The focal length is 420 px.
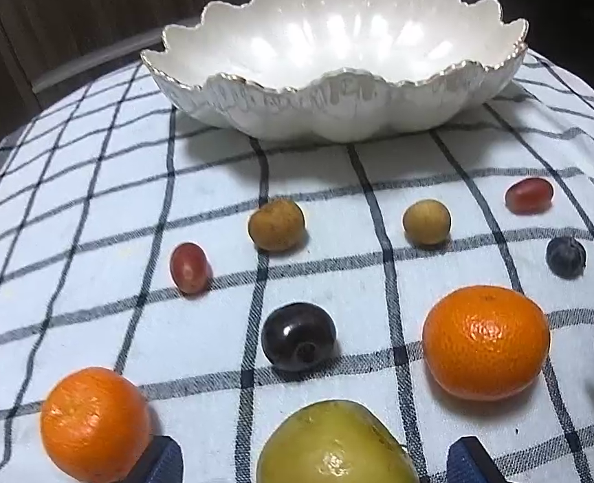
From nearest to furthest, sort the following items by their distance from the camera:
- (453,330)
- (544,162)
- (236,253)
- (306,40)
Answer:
(453,330) → (236,253) → (544,162) → (306,40)

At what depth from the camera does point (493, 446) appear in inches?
5.00

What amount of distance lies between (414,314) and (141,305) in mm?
131

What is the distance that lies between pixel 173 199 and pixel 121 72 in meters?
0.30

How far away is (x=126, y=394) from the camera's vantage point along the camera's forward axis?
0.453 ft

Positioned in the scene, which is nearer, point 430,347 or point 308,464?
point 308,464

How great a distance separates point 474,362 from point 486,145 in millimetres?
182

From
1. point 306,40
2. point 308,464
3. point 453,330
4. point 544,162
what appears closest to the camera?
point 308,464

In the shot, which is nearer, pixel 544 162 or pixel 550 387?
pixel 550 387

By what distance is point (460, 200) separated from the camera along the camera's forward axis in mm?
222

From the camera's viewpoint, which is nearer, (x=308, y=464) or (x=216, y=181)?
(x=308, y=464)

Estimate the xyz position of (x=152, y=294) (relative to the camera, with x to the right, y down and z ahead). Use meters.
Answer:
(-0.073, 0.025, 0.203)

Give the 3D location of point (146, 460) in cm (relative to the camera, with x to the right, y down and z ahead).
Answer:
(-3.8, 5.1, 8.8)

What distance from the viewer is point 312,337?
0.498ft

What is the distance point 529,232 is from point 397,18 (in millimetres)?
276

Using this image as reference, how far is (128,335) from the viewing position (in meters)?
0.19

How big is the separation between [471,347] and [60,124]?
0.43 m

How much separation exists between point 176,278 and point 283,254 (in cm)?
5.4

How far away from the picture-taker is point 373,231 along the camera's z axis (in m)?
0.21

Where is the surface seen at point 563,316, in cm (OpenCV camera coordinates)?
(11.9, 2.8, 16.0)

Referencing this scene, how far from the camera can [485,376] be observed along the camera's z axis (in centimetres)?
12.0

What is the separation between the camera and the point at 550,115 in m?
0.27

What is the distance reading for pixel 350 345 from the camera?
16.7 cm
